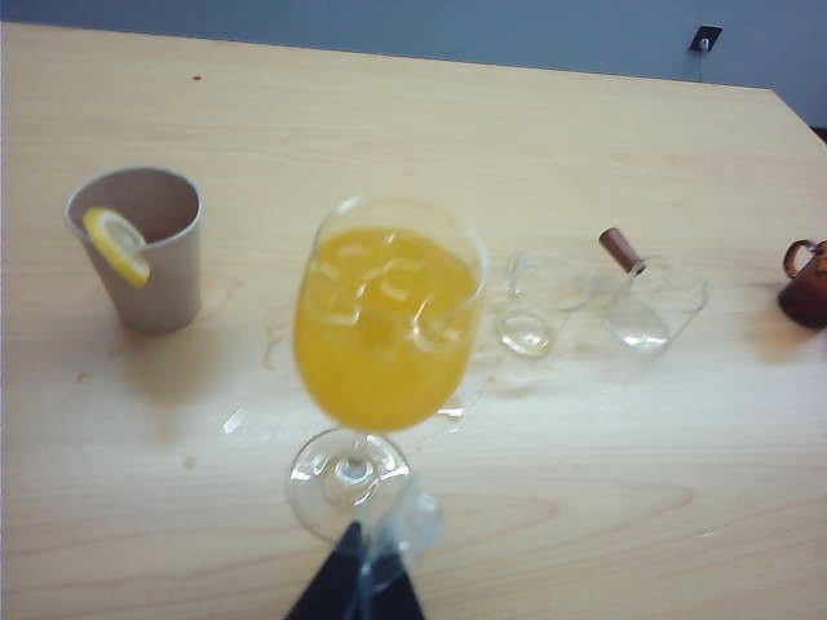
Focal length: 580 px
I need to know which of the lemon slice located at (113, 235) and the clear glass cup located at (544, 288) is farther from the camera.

The clear glass cup

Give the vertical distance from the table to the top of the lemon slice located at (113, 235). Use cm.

11.4 cm

